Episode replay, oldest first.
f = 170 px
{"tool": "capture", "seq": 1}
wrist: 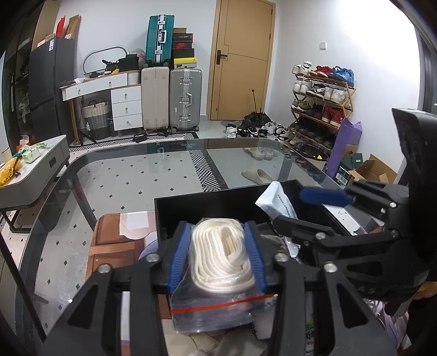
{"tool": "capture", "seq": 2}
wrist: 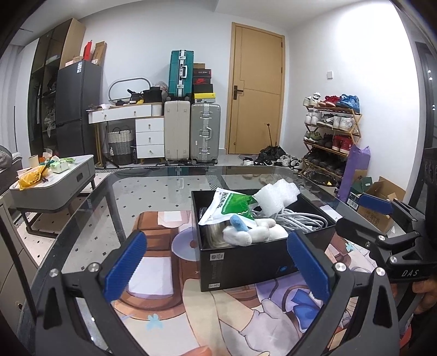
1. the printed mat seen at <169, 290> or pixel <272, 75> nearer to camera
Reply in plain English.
The printed mat seen at <169, 290> is closer.
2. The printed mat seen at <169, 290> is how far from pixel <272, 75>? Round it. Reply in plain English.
I get 114 inches.
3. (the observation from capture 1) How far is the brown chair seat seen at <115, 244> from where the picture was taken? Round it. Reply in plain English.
Somewhere near 7 inches.
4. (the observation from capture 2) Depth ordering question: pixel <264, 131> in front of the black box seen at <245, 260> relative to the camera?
No.
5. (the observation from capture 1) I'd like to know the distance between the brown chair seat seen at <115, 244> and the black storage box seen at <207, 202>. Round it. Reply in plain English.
It comes to 5 inches.
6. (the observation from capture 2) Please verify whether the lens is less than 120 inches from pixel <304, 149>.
Yes.
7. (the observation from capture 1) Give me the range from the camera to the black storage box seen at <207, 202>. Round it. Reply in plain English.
Roughly 7 inches.
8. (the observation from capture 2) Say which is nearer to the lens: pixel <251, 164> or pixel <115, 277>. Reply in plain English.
Pixel <115, 277> is closer to the camera.
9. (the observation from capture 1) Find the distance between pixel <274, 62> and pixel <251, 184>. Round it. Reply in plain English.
My estimate is 104 inches.
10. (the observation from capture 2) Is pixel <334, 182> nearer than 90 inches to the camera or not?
Yes.
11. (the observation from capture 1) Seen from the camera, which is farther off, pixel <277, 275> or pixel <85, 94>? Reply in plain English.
It's pixel <85, 94>.
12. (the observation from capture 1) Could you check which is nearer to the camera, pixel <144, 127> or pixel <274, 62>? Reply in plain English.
Pixel <144, 127> is closer to the camera.
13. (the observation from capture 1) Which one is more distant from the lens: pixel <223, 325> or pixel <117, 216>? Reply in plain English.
It would be pixel <117, 216>.
